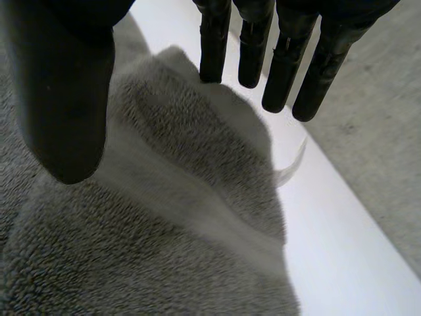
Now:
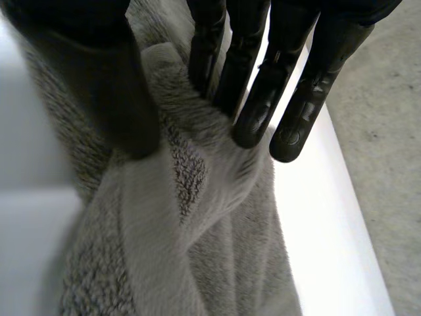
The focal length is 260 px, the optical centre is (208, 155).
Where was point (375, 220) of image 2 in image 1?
[385, 216]
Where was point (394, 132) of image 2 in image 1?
[368, 118]
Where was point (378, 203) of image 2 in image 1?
[381, 196]
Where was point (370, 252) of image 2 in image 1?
[392, 254]
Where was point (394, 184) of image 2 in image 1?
[389, 172]
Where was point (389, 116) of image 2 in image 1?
[357, 103]
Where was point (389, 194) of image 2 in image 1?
[388, 184]
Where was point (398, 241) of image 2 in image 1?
[418, 233]
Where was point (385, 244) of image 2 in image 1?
[406, 240]
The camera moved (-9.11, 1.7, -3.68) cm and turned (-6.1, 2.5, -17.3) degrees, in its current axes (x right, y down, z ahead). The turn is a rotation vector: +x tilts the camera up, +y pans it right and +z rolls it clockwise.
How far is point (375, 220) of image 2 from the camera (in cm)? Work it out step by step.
Same point in image 1: (385, 216)
Lens distortion: small
Without the rotation = (385, 216) rotated by (6.1, -2.5, 17.3) degrees = (344, 232)
Parallax in x = 344 - 375 = -31 px
Pixels from centre = 344 - 208 = 136 px
Depth = (focal length × move right - pixels from centre × move ahead) / parallax = (260 × (-9.11) - 136 × (-3.68)) / (-31) = (-2368.6 - (-500.48)) / (-31) = -1868.12 / (-31) = 60.3 cm
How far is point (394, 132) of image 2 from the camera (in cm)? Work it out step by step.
Same point in image 1: (368, 118)
Lens distortion: small
Without the rotation = (368, 118) rotated by (6.1, -2.5, 17.3) degrees = (362, 138)
Parallax in x = 362 - 394 = -32 px
Pixels from centre = 362 - 208 = 154 px
Depth = (focal length × move right - pixels from centre × move ahead) / parallax = (260 × (-9.11) - 154 × (-3.68)) / (-32) = (-2368.6 - (-566.72)) / (-32) = -1801.88 / (-32) = 56.3 cm
